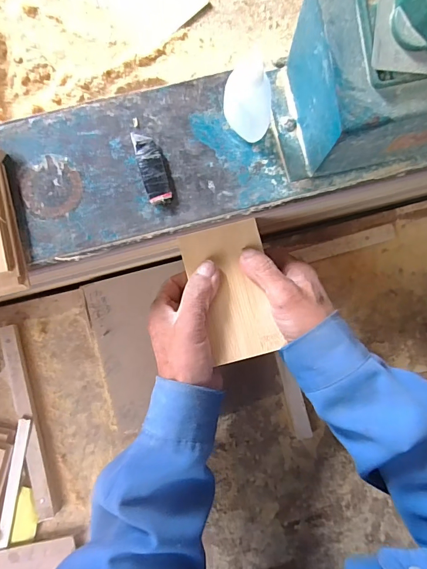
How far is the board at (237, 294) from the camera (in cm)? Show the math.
Opposite edges: (215, 226), (248, 358)
Actual span across the view ≈ 12.8 cm
Span in pixels = √((248 - 215)² + (358 - 226)²) = 136 px
Focal length ≈ 380 px
Distance from the camera = focal length × actual span / span in pixels = 380 × 12.8 / 136 = 35.8 cm
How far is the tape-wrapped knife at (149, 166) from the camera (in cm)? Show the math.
Opposite edges: (135, 117), (163, 204)
Actual span across the view ≈ 7.9 cm
Span in pixels = √((163 - 135)² + (204 - 117)²) = 91 px
Distance from the camera = focal length × actual span / span in pixels = 380 × 7.9 / 91 = 33.0 cm
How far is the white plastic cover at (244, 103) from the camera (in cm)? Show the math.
Opposite edges: (251, 53), (250, 143)
Actual span across the view ≈ 7.0 cm
Span in pixels = √((251 - 250)² + (143 - 53)²) = 90 px
Distance from the camera = focal length × actual span / span in pixels = 380 × 7.0 / 90 = 29.6 cm
